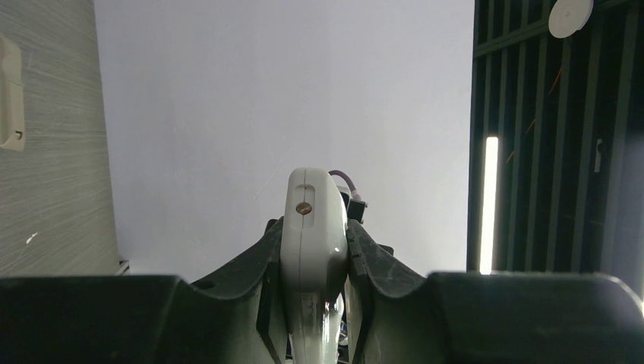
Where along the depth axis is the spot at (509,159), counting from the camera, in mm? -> Roughly 2491 mm.
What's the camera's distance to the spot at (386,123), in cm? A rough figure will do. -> Looks like 86 cm.
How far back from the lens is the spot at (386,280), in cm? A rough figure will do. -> Maybe 8 cm.
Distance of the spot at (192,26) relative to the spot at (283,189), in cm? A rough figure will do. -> Somewhere around 42 cm.
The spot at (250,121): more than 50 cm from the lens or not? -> yes
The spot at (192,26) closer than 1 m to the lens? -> yes
